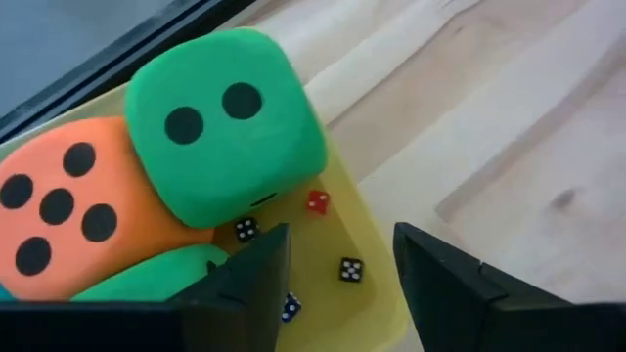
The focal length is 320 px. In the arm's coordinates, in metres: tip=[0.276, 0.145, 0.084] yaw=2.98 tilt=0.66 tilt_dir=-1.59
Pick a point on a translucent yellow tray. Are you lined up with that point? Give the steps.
Translucent yellow tray: pixel (380, 287)
Spot straight below the gripper: (350, 254)
Error right in the picture ≈ 0.018 m
Error up in the picture ≈ -0.020 m
Picture right, in the arm's axes = (cos(yaw), sin(yaw)) = (cos(2.98), sin(2.98)) = (-0.987, 0.161)
Picture up, in the arm's axes = (-sin(yaw), cos(yaw)) = (-0.161, -0.987)
Move = error right · picture right + error up · picture up = 0.018 · (-0.987, 0.161) + (-0.020) · (-0.161, -0.987) = (-0.015, 0.023) m
Target = tip + move = (0.276, 0.145) + (-0.015, 0.023) = (0.261, 0.168) m
Length of the move = √((-0.015)² + 0.023²) = 0.027 m
Lined up (within 0.02 m)? 0.027 ≥ 0.02, so no
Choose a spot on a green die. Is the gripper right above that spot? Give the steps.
Green die: pixel (225, 123)
Spot straight below the gripper: (350, 254)
Error right in the picture ≈ -0.051 m
Error up in the picture ≈ 0.050 m
Picture right, in the arm's axes = (cos(yaw), sin(yaw)) = (cos(2.98), sin(2.98)) = (-0.987, 0.161)
Picture up, in the arm's axes = (-sin(yaw), cos(yaw)) = (-0.161, -0.987)
Move = error right · picture right + error up · picture up = -0.051 · (-0.987, 0.161) + 0.050 · (-0.161, -0.987) = (0.042, -0.058) m
Target = tip + move = (0.276, 0.145) + (0.042, -0.058) = (0.318, 0.087) m
Length of the move = √(0.042² + (-0.058)²) = 0.072 m
Lined up (within 0.02 m)? 0.072 ≥ 0.02, so no
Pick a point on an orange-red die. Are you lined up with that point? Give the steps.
Orange-red die: pixel (63, 199)
Spot straight below the gripper: (350, 254)
Error right in the picture ≈ -0.129 m
Error up in the picture ≈ 0.020 m
Picture right, in the arm's axes = (cos(yaw), sin(yaw)) = (cos(2.98), sin(2.98)) = (-0.987, 0.161)
Picture up, in the arm's axes = (-sin(yaw), cos(yaw)) = (-0.161, -0.987)
Move = error right · picture right + error up · picture up = -0.129 · (-0.987, 0.161) + 0.020 · (-0.161, -0.987) = (0.124, -0.041) m
Target = tip + move = (0.276, 0.145) + (0.124, -0.041) = (0.400, 0.104) m
Length of the move = √(0.124² + (-0.041)²) = 0.131 m
Lined up (within 0.02 m)? 0.131 ≥ 0.02, so no
